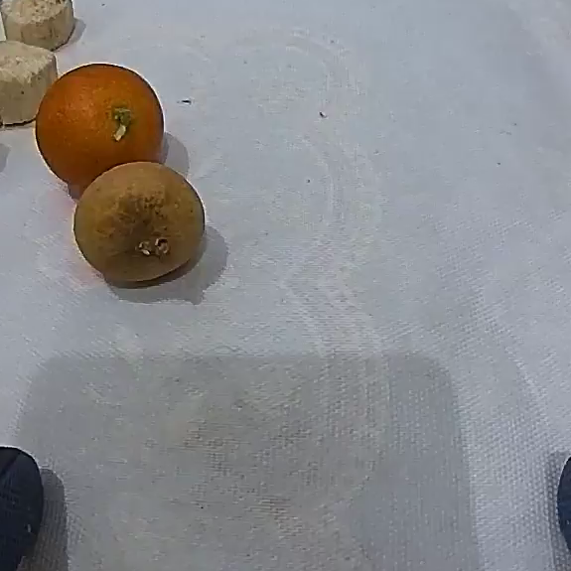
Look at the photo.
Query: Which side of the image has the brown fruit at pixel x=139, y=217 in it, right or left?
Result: left
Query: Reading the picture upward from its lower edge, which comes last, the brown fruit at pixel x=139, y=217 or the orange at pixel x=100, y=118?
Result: the orange
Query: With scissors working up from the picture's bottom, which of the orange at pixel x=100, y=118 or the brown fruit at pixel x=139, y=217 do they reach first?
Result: the brown fruit
